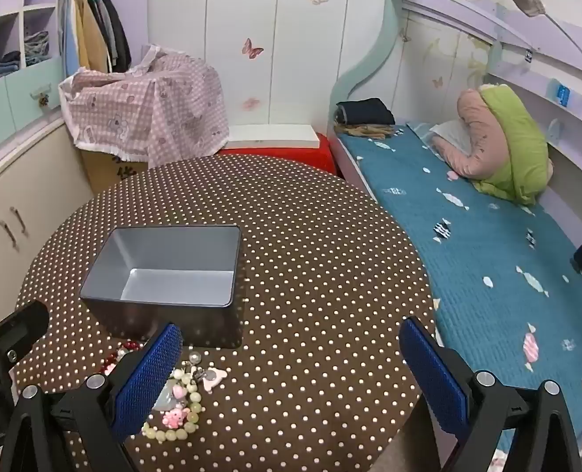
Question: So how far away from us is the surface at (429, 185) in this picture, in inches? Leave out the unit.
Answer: 43.5

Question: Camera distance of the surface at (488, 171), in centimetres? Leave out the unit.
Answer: 107.6

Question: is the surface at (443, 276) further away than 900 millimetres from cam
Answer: No.

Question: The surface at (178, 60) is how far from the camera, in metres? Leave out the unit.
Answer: 1.122

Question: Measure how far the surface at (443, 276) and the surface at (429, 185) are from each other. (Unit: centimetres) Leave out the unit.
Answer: 56.3

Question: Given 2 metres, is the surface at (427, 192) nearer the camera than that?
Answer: Yes.

